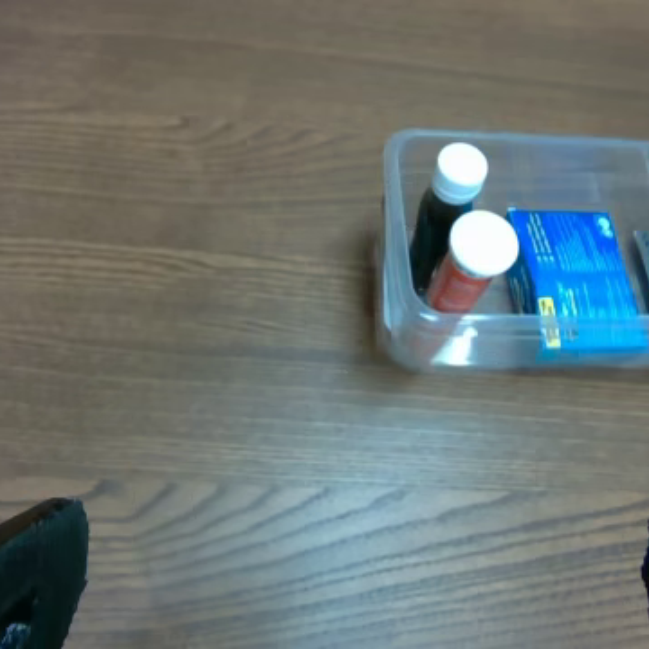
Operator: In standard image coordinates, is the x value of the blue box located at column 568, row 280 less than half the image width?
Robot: no
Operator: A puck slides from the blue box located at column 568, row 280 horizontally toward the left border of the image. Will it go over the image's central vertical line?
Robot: yes
